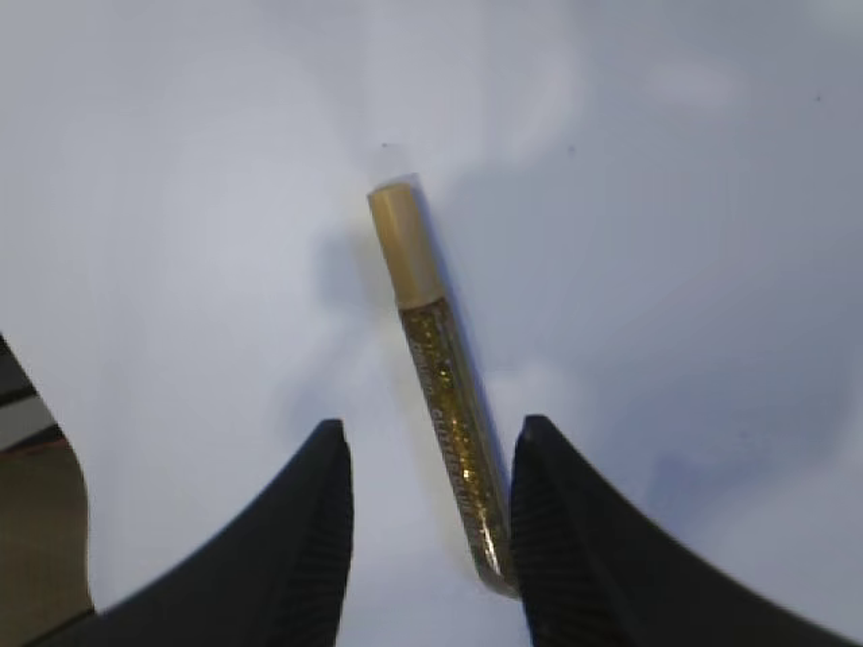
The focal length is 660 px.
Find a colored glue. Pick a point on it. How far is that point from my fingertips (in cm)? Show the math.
Where the fingertips would meet: at (428, 436), depth ≈ 12.1 cm
Colored glue: at (445, 391), depth ≈ 18.1 cm
Ahead = object depth - fingertip depth = 18.1 - 12.1 = 6.0 cm
Right of the fingertips ≈ 0.4 cm
Down from the fingertips ≈ 0.0 cm
Straight-line distance = √(ahead² + right² + down²) = √(6.0² + 0.4² + 0.0²) = 6.0 cm
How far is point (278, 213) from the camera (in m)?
0.18
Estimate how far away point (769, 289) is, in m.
0.18
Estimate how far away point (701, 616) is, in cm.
6.3
